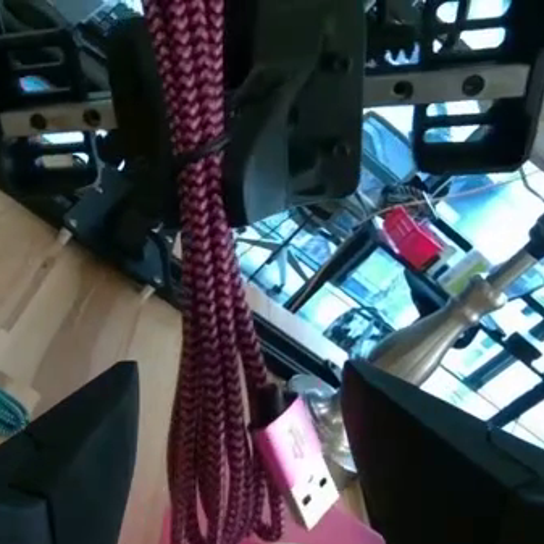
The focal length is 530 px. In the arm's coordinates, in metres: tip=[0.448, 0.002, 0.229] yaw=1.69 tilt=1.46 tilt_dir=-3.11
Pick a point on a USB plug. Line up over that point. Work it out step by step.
USB plug: pixel (299, 457)
Going straight down, the gripper lands at: (231, 400)
Gap right in the picture ≈ 0.021 m
Gap up in the picture ≈ -0.002 m
Picture right, in the arm's axes = (cos(yaw), sin(yaw)) = (cos(1.69), sin(1.69)) = (-0.119, 0.993)
Picture up, in the arm's axes = (-sin(yaw), cos(yaw)) = (-0.993, -0.119)
Move = gap right · picture right + gap up · picture up = 0.021 · (-0.119, 0.993) + (-0.002) · (-0.993, -0.119) = (-0.001, 0.021) m
Target = tip + move = (0.448, 0.002) + (-0.001, 0.021) = (0.447, 0.023) m
Distance to move = √((-0.001)² + 0.021²) = 0.021 m
Lined up before moving (within 0.02 m)? 0.021 ≥ 0.02, so no
